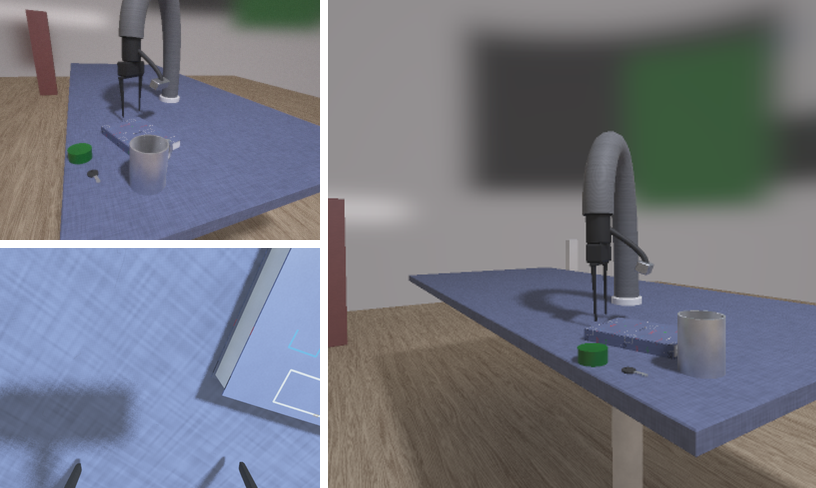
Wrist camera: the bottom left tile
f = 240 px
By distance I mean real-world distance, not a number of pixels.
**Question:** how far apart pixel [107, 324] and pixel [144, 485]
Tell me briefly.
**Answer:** Around 10.4cm, point to point.

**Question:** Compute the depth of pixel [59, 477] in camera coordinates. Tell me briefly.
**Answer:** Somewhere near 14.8cm.

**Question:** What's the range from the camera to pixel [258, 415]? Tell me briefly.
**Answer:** Somewhere near 13.6cm.

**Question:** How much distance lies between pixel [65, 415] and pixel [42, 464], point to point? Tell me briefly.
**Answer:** They're about 3.9cm apart.

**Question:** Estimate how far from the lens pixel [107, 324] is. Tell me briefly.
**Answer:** Close to 11.7cm.

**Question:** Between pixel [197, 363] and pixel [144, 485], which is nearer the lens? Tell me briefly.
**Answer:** That would be pixel [197, 363].

